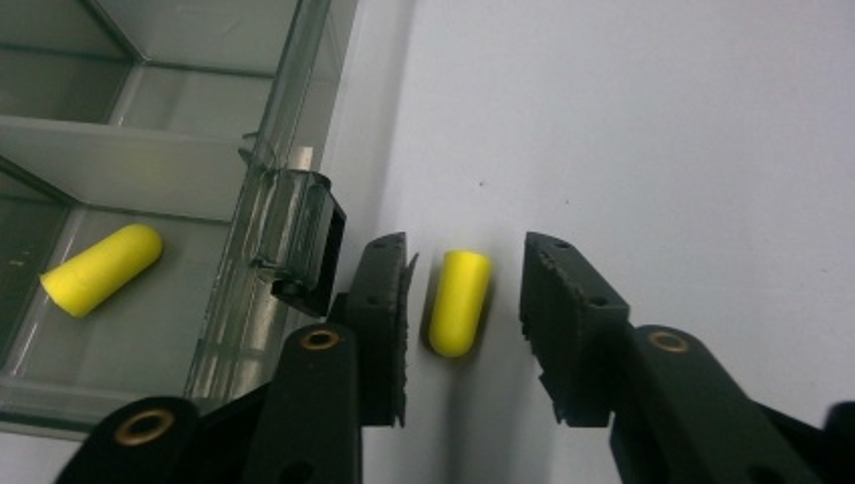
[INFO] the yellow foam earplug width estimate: 1.2 cm
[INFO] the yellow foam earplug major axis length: 2.6 cm
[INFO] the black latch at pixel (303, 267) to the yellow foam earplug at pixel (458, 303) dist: 3.8 cm
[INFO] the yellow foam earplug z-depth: 10.4 cm
